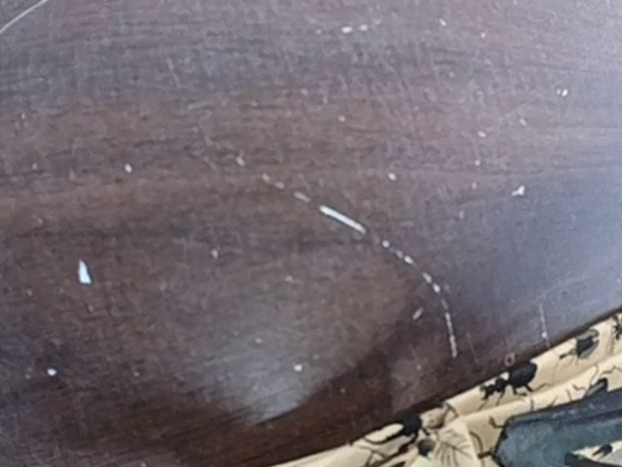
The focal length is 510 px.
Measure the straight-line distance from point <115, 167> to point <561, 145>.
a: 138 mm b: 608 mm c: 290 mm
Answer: a
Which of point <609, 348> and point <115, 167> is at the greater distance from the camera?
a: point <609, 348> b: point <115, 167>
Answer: a
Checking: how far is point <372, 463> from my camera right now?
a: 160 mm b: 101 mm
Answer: b
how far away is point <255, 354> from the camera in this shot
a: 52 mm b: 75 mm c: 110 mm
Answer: c
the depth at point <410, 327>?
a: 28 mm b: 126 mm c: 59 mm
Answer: b
